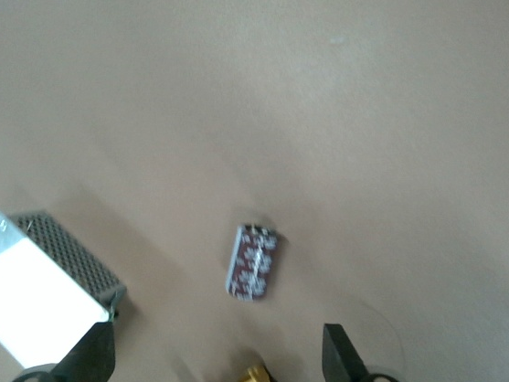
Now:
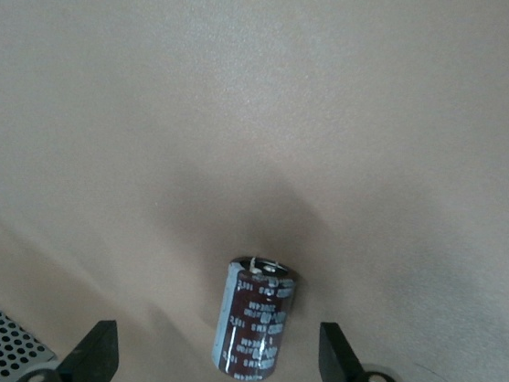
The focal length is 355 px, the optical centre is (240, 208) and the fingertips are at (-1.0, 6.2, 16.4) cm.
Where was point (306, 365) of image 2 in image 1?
[288, 299]
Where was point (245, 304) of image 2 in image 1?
[245, 250]
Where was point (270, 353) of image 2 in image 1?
[261, 285]
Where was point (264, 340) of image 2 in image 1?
[256, 275]
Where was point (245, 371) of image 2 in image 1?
[244, 294]
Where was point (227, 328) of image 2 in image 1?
[234, 265]
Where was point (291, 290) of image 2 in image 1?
[275, 245]
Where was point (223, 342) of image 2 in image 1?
[231, 274]
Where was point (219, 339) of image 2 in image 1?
[230, 272]
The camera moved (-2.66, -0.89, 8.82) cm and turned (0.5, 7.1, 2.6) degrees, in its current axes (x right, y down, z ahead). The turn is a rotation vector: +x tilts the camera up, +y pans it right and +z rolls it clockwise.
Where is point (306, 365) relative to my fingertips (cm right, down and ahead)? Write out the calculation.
Same point in image 1: (288, 299)
Lens distortion: small
Corrected for the turn = (288, 299) rotated by (-0.5, -7.1, -2.6) degrees = (248, 300)
Parallax in y = 300 - 365 = -65 px
Pixels from centre = 300 - 208 = 92 px
Depth = (focal length * move down - pixels from centre * move ahead) / parallax = (355 * (-0.89) - 92 * 8.82) / (-65) = (-315.95 - 811.44) / (-65) = -1127.39 / (-65) = 17.3 cm
Right of the camera = (x - centre x) * depth / focal length = (306 - 240) * 17.3 / 355 = 3.2 cm
Down from the camera = (y - centre y) * depth / focal length = (365 - 208) * 17.3 / 355 = 7.7 cm
Offset = (right, down, depth) - fingertips = (3.2, 7.7, 17.3) - (-1.0, 6.2, 16.4) = (4.2, 1.5, 0.9) cm
Between the fingers? maybe
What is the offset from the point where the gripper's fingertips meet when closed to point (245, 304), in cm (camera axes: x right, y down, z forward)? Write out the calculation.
Same point in image 1: (245, 250)
Lens distortion: small
Corrected for the turn = (245, 250) rotated by (-0.5, -7.1, -2.6) degrees = (203, 254)
Parallax in y = 254 - 304 = -50 px
Pixels from centre = 254 - 208 = 46 px
Depth = (focal length * move down - pixels from centre * move ahead) / parallax = (355 * (-0.89) - 46 * 8.82) / (-50) = (-315.95 - 405.72) / (-50) = -721.67 / (-50) = 14.4 cm
Right of the camera = (x - centre x) * depth / focal length = (245 - 240) * 14.4 / 355 = 0.2 cm
Down from the camera = (y - centre y) * depth / focal length = (304 - 208) * 14.4 / 355 = 3.9 cm
Offset = (right, down, depth) - fingertips = (0.2, 3.9, 14.4) - (-1.0, 6.2, 16.4) = (1.2, -2.3, -2.0) cm
Between the fingers? no
